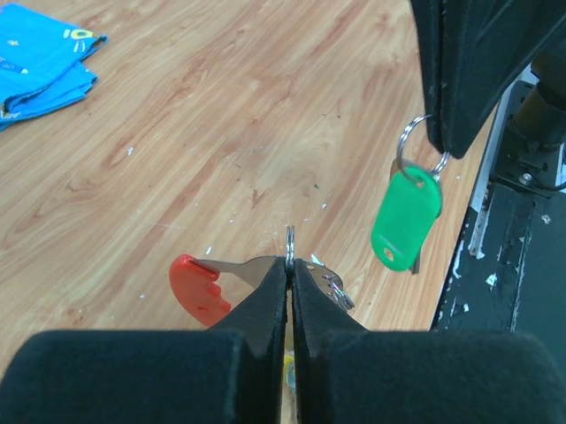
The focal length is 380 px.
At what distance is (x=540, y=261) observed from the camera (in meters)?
0.38

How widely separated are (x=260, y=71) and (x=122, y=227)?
27.4 cm

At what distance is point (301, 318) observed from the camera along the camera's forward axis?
0.288 ft

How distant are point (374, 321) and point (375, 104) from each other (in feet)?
0.93

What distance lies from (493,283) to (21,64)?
0.58 metres

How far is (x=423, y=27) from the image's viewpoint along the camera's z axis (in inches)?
4.59

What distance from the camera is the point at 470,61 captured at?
0.11 m

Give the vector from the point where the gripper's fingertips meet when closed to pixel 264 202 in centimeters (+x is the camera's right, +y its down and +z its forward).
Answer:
(-2.1, -3.0, 24.6)

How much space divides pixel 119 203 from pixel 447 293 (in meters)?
0.33

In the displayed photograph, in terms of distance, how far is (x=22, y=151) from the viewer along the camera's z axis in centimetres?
41.0

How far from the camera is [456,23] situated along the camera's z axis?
0.11 meters

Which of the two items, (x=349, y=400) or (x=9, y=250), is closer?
(x=349, y=400)

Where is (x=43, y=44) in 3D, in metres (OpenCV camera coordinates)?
(-0.304, -0.213, 0.489)

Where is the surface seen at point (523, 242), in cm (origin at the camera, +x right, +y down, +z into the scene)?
(24.9, 3.2, 38.8)

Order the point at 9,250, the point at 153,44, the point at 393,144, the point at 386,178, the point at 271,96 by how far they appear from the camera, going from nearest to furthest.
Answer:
the point at 9,250 → the point at 386,178 → the point at 393,144 → the point at 271,96 → the point at 153,44

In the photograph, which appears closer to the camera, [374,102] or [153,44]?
[374,102]

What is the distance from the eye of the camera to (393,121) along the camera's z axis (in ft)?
1.55

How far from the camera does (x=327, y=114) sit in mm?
473

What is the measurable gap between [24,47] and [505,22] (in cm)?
55.5

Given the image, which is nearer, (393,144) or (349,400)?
(349,400)

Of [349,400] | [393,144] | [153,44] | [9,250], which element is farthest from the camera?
[153,44]

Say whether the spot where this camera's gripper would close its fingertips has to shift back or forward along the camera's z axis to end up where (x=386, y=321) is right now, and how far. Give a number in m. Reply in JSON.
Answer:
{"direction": "forward", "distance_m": 0.186}

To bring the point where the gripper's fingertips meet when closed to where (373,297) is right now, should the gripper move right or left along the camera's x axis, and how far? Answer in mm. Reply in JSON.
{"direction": "right", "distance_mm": 80}

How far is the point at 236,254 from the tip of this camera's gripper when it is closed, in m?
0.22

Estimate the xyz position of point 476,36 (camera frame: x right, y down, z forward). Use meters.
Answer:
(0.057, -0.052, 0.111)

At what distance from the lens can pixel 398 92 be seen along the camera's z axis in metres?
0.51

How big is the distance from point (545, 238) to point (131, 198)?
43.0 cm
